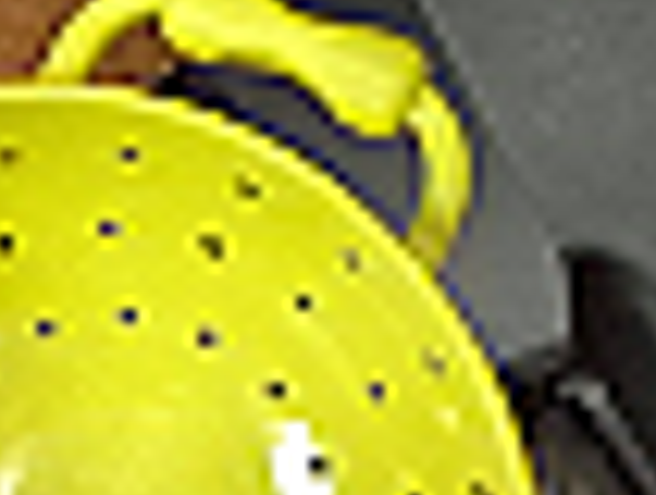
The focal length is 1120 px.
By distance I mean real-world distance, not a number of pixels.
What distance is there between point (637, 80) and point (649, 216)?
0.058 m

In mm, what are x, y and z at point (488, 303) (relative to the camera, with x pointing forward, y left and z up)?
(553, -79, -27)

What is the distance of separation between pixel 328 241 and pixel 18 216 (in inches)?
1.63

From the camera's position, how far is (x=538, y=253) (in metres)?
0.534

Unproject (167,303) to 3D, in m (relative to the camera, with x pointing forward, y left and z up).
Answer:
(0.155, 0.022, -0.007)

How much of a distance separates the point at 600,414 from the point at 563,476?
0.033 m

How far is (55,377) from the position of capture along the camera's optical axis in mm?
158

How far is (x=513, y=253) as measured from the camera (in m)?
0.540

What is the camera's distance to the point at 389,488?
15.3cm

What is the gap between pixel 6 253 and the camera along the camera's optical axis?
0.153 metres

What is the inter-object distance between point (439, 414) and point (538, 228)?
395 mm

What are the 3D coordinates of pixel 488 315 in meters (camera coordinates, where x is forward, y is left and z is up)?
(0.553, -0.079, -0.033)

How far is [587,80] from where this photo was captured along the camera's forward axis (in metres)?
0.471

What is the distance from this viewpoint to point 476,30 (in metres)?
0.493

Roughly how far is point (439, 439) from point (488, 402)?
0.036 ft

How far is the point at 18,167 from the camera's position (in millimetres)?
144

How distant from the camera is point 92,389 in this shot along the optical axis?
0.158m
